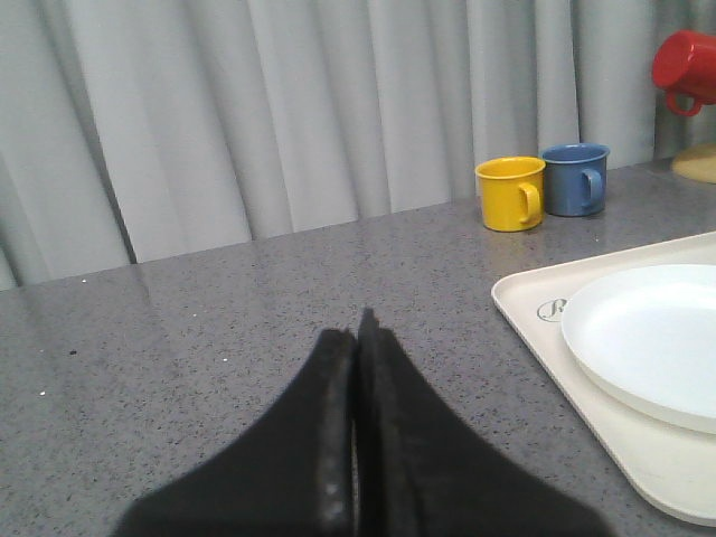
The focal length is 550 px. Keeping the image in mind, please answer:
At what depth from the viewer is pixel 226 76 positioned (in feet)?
2.21

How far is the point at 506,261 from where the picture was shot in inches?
22.33

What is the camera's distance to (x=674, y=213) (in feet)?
1.99

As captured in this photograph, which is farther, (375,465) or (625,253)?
(625,253)

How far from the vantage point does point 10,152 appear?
65.5cm

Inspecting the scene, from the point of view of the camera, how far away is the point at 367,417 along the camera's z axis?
96 millimetres

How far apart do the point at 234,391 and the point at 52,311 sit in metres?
0.33

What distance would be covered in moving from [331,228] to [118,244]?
0.28 metres

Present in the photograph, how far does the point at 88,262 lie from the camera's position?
72.0cm

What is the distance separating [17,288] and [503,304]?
24.52 inches

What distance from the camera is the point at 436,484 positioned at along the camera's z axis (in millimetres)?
65

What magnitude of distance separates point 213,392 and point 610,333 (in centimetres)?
31.0

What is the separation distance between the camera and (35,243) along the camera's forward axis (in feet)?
2.33

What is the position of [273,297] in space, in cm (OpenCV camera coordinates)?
(-9.0, 5.6, 57.4)

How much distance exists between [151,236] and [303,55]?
0.30m

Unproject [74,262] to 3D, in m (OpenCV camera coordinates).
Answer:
(-0.369, 0.024, 0.717)

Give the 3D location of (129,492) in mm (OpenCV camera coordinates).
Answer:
(-146, 158, 351)

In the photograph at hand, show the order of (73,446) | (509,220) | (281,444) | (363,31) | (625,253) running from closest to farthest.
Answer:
(281,444) → (73,446) → (625,253) → (509,220) → (363,31)

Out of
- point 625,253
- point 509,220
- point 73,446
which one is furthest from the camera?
point 509,220

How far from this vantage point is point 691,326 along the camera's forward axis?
409 millimetres

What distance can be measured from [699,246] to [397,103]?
374mm

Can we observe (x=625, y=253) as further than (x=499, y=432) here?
Yes

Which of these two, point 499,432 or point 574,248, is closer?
point 499,432
